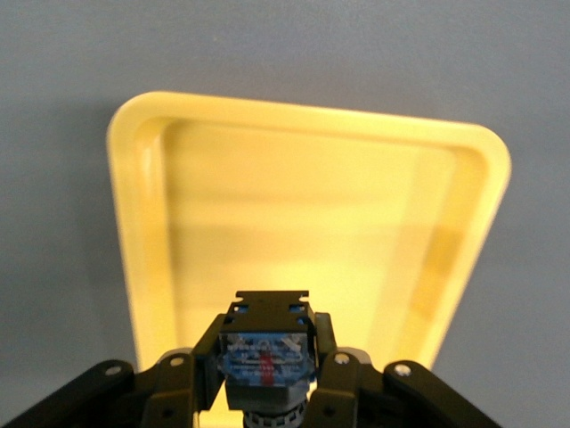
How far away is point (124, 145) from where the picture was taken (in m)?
0.217

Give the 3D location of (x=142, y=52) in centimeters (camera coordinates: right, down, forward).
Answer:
(-9.4, -10.6, 22.3)

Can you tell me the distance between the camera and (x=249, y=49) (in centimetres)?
22.4

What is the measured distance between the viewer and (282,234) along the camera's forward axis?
283mm

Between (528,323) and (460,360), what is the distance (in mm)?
76

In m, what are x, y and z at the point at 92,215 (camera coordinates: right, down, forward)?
(-0.157, 0.000, 0.276)

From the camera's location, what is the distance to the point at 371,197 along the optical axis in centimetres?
27.0

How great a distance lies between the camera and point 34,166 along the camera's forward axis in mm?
257

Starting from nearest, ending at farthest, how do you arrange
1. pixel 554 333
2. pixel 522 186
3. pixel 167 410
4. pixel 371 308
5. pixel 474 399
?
pixel 167 410
pixel 522 186
pixel 371 308
pixel 554 333
pixel 474 399

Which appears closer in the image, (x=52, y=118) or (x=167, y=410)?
(x=167, y=410)

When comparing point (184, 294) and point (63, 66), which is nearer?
point (63, 66)

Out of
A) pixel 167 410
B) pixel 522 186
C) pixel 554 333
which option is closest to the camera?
pixel 167 410

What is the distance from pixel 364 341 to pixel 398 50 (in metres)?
0.263

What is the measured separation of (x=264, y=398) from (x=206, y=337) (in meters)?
0.035

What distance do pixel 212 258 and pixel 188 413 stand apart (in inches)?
8.32

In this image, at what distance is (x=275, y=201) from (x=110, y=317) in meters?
0.200

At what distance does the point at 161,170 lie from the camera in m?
0.247

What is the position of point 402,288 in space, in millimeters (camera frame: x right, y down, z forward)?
(104, 67, 313)

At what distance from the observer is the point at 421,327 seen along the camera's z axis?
0.314 metres

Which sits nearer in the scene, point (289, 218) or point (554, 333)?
point (289, 218)

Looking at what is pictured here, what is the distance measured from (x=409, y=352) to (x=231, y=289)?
0.183 meters

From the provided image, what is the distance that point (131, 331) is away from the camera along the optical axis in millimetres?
333

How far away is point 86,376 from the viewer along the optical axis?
107mm
